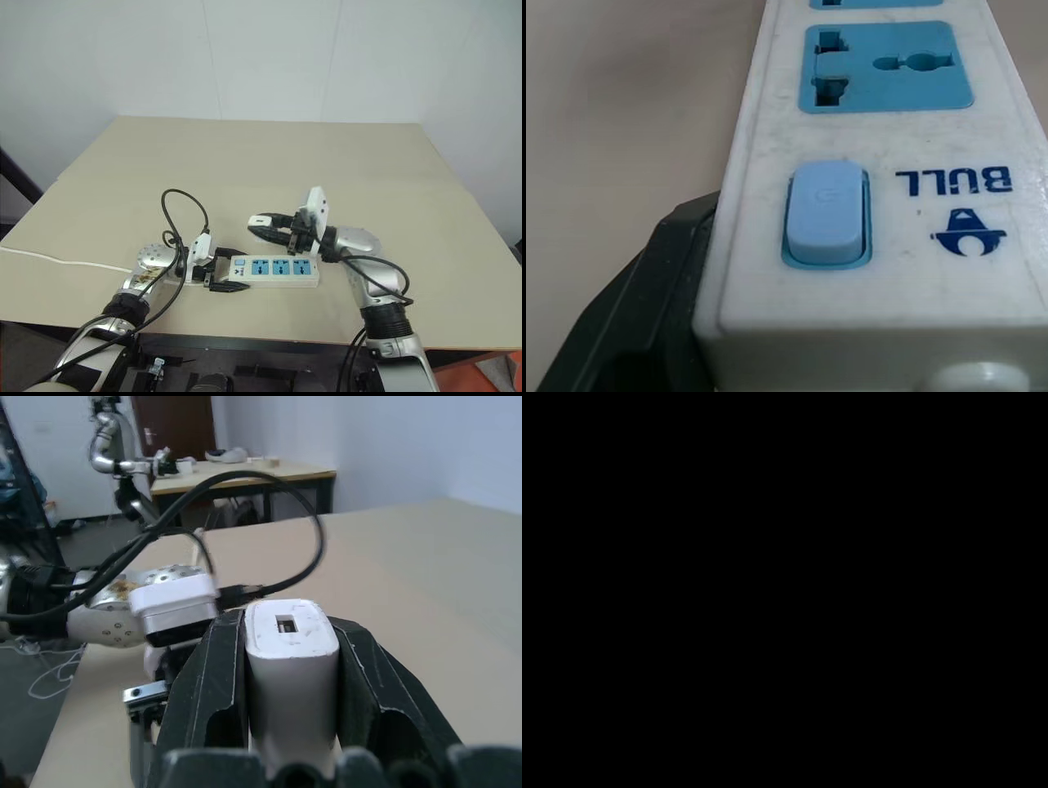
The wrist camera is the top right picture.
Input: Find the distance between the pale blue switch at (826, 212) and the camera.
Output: 71 millimetres
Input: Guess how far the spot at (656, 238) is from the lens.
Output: 79 millimetres
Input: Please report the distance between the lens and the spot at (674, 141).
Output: 133 millimetres
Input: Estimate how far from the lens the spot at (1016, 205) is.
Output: 72 millimetres
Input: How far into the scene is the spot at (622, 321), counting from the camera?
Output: 64 millimetres
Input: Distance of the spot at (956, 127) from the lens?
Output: 84 millimetres
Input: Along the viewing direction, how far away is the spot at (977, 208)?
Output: 72 millimetres
